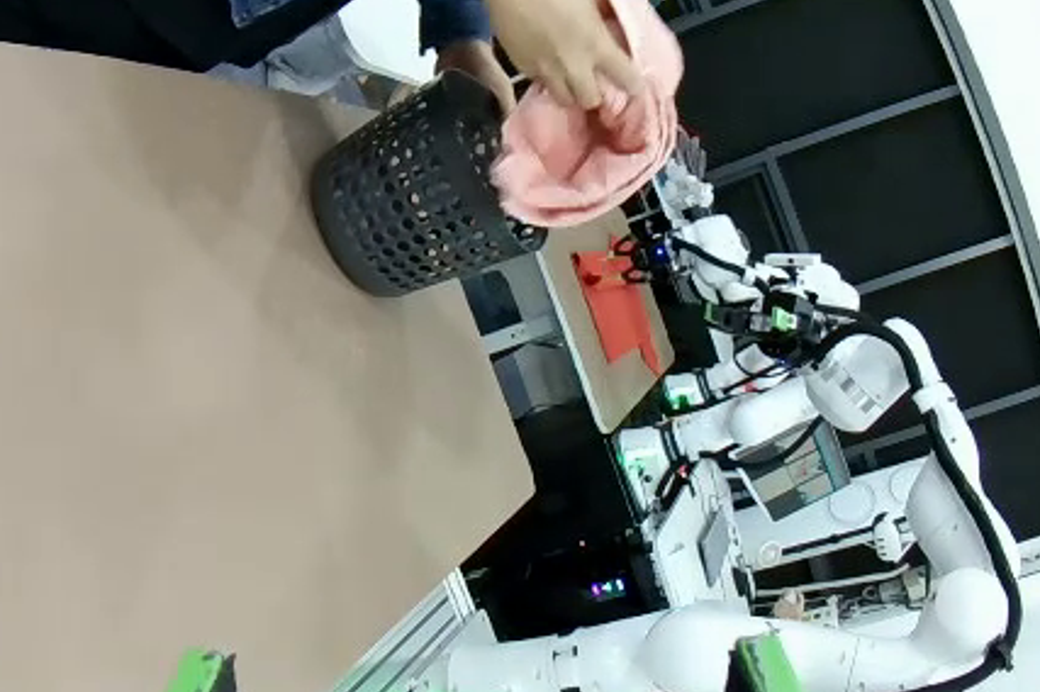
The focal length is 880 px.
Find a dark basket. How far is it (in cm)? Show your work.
Position in the image: (405, 201)
Edges: (387, 112), (451, 278)
Size in the image = sqrt((451 - 387)^2 + (278 - 112)^2) = 178 px
Real size ≈ 19.5 cm
Depth = focal length * real size / size in the image = 880 * 19.5 / 178 = 96.4 cm
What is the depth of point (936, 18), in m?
3.545
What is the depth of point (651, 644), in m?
1.038
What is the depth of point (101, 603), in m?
0.546
